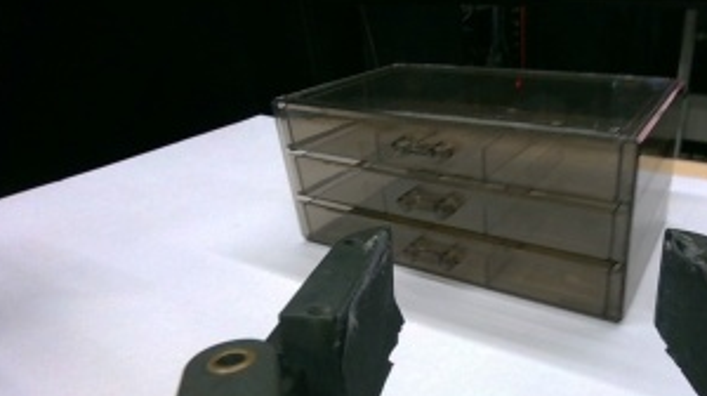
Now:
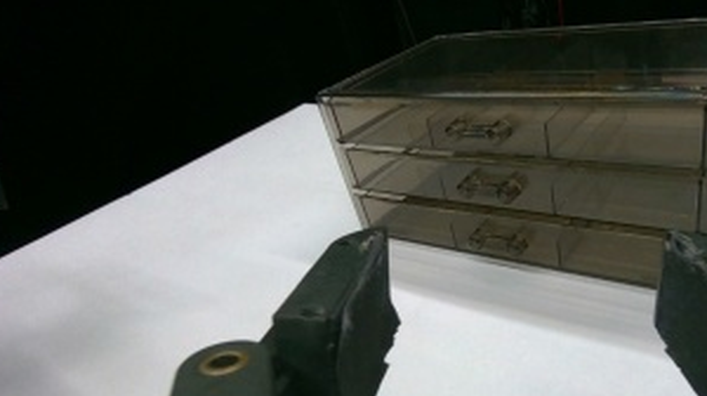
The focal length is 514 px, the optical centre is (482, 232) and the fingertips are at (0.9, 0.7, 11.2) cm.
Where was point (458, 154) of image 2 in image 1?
[402, 170]
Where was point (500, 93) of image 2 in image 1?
[446, 116]
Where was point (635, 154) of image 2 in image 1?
[560, 183]
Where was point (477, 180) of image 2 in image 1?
[417, 195]
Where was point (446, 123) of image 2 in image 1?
[393, 139]
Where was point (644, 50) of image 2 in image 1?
[579, 96]
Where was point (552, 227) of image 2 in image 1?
[484, 246]
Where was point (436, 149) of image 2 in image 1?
[382, 163]
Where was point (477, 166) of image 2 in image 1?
[418, 182]
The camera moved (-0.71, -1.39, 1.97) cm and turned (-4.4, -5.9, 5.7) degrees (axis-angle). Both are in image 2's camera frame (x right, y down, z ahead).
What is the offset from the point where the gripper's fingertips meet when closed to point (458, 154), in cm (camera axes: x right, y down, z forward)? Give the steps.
Same point in image 1: (402, 170)
Lens distortion: small
Corrected for the turn = (402, 170) rotated by (4.4, 5.9, -5.7) degrees = (447, 136)
Disparity in y = 136 - 154 = -18 px
Pixels from centre = 136 - 232 = -96 px
Depth = (focal length * move down - pixels from centre * move ahead) / disparity = (514 * (-1.39) - (-96) * 1.97) / (-18) = (-714.46 - (-189.12)) / (-18) = -525.34 / (-18) = 29.2 cm
Right of the camera = (x - centre x) * depth / focal length = (458 - 482) * 29.2 / 514 = -1.4 cm
Down from the camera = (y - centre y) * depth / focal length = (154 - 232) * 29.2 / 514 = -4.4 cm
Offset = (right, down, depth) - fingertips = (-1.4, -4.4, 29.2) - (0.9, 0.7, 11.2) = (-2.3, -5.1, 18.0) cm
Between the fingers? no
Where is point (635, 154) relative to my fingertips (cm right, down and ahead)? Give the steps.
Same point in image 1: (560, 183)
Lens distortion: small
Corrected for the turn = (560, 183) rotated by (4.4, 5.9, -5.7) degrees = (609, 131)
Disparity in x = 609 - 635 = -26 px
Pixels from centre = 609 - 482 = 127 px
Depth = (focal length * move right - pixels from centre * move ahead) / disparity = (514 * (-0.71) - 127 * 1.97) / (-26) = (-364.94 - 250.19) / (-26) = -615.13 / (-26) = 23.7 cm
Right of the camera = (x - centre x) * depth / focal length = (635 - 482) * 23.7 / 514 = 7.1 cm
Down from the camera = (y - centre y) * depth / focal length = (154 - 232) * 23.7 / 514 = -3.6 cm
Offset = (right, down, depth) - fingertips = (7.1, -3.6, 23.7) - (0.9, 0.7, 11.2) = (6.2, -4.3, 12.5) cm
Between the fingers? no
